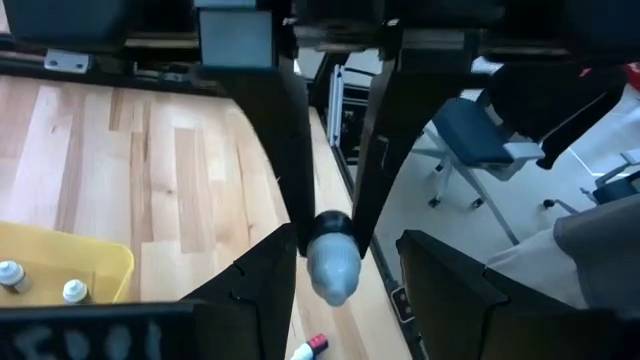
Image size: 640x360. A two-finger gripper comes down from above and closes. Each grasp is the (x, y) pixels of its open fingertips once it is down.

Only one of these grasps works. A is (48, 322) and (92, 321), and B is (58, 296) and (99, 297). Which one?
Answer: B

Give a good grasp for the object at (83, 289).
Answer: [[72, 315], [85, 280]]

